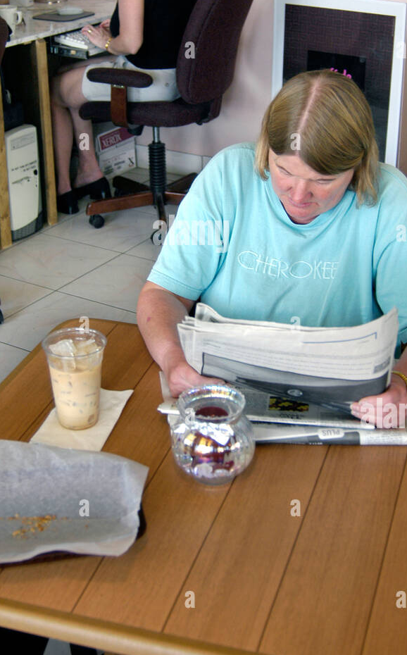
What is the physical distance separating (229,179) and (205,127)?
2727 mm

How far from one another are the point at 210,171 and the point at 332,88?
0.26 meters

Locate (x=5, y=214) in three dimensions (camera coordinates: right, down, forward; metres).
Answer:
(-0.75, -0.43, 3.52)

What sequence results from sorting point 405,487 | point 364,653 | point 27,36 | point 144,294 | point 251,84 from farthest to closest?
1. point 251,84
2. point 27,36
3. point 144,294
4. point 405,487
5. point 364,653

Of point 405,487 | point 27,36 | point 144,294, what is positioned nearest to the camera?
point 405,487

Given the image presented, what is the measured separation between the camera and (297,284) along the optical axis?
5.19 feet

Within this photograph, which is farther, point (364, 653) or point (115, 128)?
point (115, 128)

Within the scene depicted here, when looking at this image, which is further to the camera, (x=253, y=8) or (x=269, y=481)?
(x=253, y=8)

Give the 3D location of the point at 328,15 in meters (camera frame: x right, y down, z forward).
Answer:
(0.50, -1.24, 3.66)

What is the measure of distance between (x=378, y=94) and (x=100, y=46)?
1.11 metres

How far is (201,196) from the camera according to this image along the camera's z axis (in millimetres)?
1590

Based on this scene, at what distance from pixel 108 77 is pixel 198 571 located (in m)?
2.68

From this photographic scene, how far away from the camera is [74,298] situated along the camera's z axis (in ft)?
10.4

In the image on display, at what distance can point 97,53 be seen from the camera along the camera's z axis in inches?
140

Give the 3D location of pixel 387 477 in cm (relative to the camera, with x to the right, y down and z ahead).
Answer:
(24, 19, 122)

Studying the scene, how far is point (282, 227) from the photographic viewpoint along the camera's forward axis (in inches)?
61.8

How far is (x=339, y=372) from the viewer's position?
1250 millimetres

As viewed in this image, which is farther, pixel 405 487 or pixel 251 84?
pixel 251 84

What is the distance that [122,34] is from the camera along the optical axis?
3.42m

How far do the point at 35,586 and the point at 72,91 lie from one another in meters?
2.95

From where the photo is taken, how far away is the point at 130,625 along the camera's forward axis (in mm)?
993

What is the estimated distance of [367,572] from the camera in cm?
107

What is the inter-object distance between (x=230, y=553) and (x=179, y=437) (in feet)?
0.60
